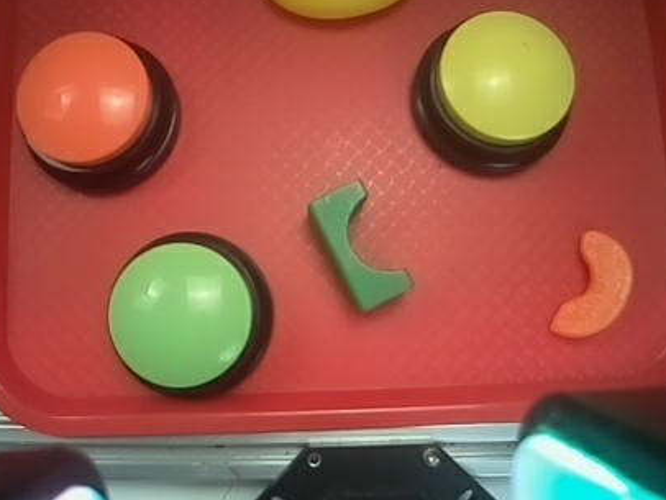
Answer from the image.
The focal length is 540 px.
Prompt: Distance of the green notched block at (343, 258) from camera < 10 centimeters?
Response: no

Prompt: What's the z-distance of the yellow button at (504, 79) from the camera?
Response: 28 centimeters

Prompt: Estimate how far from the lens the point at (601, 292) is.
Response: 29 centimeters

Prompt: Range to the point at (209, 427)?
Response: 27 centimeters

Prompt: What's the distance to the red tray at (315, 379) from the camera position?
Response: 29 centimeters

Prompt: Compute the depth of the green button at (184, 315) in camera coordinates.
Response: 25 centimeters

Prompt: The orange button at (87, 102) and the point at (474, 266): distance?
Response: 22 centimeters

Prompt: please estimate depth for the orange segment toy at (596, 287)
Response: 29 centimeters

